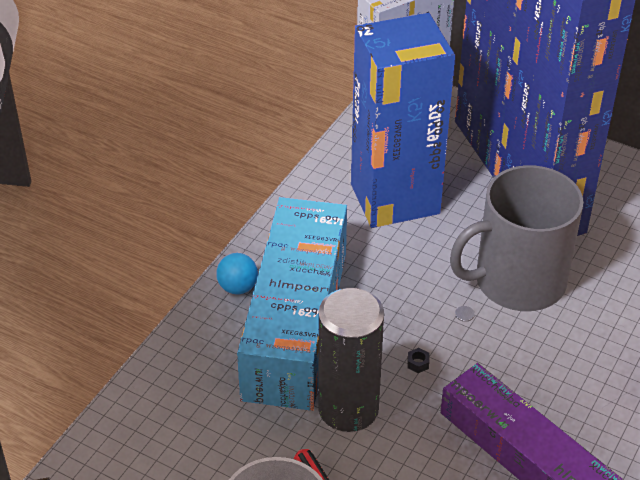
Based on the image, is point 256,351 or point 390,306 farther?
point 390,306

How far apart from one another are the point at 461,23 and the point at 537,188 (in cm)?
45.8

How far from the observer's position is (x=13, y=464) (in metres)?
2.022

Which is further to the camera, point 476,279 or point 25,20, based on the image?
point 25,20

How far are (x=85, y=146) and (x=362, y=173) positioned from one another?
1.338 metres

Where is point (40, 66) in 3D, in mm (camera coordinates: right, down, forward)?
(-578, -359, 2723)

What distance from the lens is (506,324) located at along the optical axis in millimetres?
1231

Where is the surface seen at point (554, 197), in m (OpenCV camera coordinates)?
(0.221, -0.040, 1.242)

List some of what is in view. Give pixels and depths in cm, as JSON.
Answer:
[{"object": "ball", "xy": [237, 273], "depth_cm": 122.9}, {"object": "box", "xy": [291, 304], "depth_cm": 115.7}]

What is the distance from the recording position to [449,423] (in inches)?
45.26

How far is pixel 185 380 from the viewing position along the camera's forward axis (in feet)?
3.879

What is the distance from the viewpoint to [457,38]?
5.455 feet

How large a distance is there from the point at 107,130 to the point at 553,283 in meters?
1.518

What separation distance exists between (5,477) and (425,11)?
71.5cm

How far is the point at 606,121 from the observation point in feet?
3.974

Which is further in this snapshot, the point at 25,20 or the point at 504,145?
the point at 25,20

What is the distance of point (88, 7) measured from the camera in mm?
2872

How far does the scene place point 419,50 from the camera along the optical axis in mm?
1196
